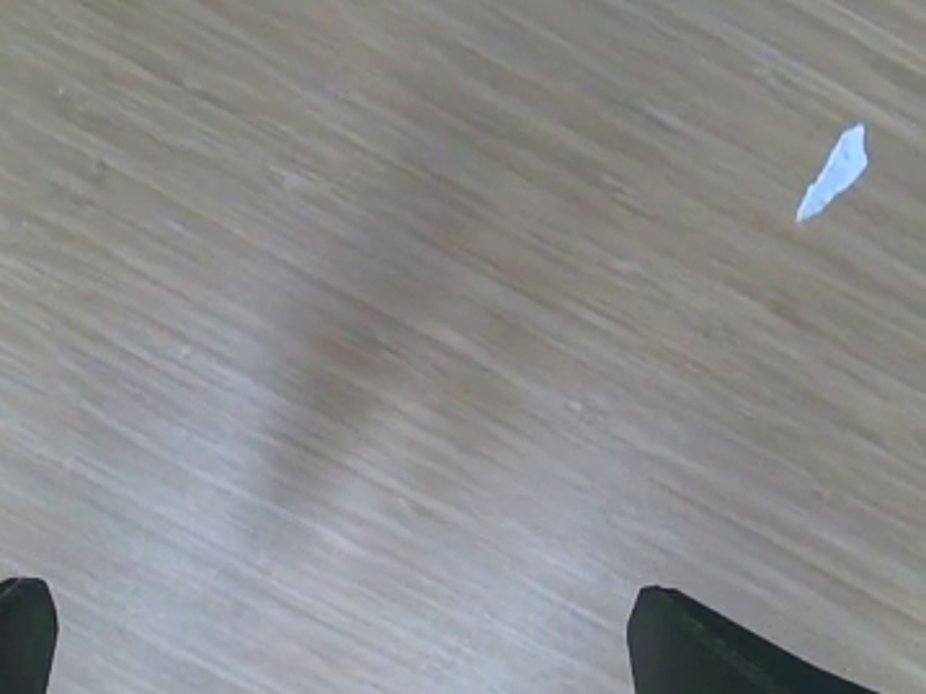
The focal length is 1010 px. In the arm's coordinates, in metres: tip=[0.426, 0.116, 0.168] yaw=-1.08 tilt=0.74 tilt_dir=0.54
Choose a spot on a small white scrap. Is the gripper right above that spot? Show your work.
Small white scrap: at (834, 171)
Where the gripper would land: (366, 475)
Gap right in the picture ~ 0.128 m
Gap up in the picture ~ 0.087 m
Picture right, in the arm's axes = (cos(yaw), sin(yaw)) = (cos(-1.08), sin(-1.08)) = (0.471, -0.882)
Picture up, in the arm's axes = (-sin(yaw), cos(yaw)) = (0.882, 0.471)
Move = gap right * picture right + gap up * picture up = 0.128 * (0.471, -0.882) + 0.087 * (0.882, 0.471) = (0.137, -0.072) m
Goal = tip + move = (0.426, 0.116) + (0.137, -0.072) = (0.563, 0.044) m
Length of the move = sqrt(0.137**2 + (-0.072)**2) = 0.155 m
Lined up (within 0.02 m)? 0.155 >= 0.02, so no
